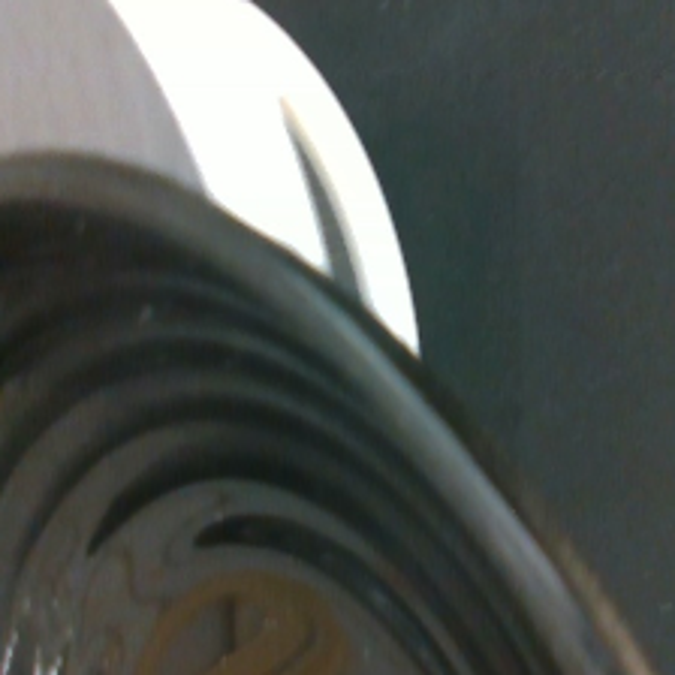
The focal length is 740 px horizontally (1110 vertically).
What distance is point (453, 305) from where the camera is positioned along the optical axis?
0.331 m

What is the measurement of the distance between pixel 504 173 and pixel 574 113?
33 millimetres

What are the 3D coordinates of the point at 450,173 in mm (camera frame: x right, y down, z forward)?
(45, -49, 329)

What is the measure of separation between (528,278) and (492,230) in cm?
2.1

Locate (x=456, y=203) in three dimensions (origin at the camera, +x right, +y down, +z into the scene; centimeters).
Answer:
(4.8, -4.0, 32.9)

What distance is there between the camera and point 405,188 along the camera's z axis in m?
0.333

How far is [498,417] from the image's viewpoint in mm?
327

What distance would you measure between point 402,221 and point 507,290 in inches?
2.01

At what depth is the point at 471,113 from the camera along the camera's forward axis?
326 millimetres

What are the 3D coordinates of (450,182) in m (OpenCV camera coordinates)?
(0.045, -0.046, 0.329)

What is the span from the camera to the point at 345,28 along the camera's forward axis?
0.336 meters

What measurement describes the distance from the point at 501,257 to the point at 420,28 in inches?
3.02

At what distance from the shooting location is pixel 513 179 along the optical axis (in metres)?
0.324

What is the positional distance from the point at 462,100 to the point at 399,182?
36 mm

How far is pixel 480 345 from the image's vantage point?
0.329 meters

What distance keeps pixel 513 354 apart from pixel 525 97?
0.243 feet

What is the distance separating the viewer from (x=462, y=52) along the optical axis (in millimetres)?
326

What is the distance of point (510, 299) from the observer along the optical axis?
0.325 meters
